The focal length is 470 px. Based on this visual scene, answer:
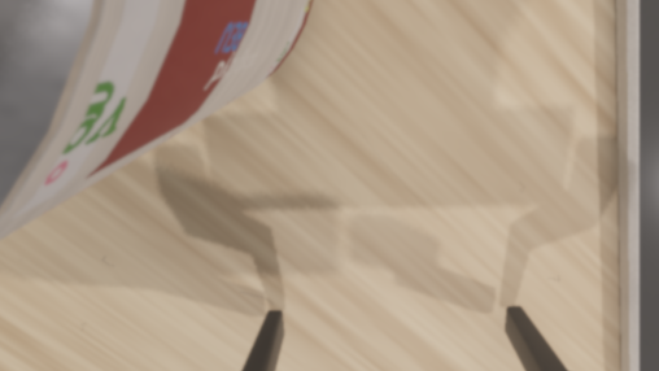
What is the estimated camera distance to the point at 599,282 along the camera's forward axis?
14.3 cm

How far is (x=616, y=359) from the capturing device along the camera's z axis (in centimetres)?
15.2

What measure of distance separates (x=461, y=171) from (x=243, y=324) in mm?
86

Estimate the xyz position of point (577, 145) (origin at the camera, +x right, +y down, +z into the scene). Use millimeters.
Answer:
(70, -11, 130)

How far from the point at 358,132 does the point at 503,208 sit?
0.160ft

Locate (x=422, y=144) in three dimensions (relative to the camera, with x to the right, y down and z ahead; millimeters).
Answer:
(26, -12, 133)

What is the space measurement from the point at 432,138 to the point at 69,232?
0.371 feet

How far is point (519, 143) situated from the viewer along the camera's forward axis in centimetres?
13.1

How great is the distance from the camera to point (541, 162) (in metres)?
0.132

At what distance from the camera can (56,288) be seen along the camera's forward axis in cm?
15.5

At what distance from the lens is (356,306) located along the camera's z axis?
15.1 cm

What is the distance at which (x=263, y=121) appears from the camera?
13.3 centimetres

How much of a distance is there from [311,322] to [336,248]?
2.8cm

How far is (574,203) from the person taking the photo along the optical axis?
0.445ft

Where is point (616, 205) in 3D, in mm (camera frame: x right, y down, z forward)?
(85, 6, 135)

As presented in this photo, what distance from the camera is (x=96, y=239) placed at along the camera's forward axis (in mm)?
148

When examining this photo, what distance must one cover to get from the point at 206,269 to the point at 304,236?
33mm
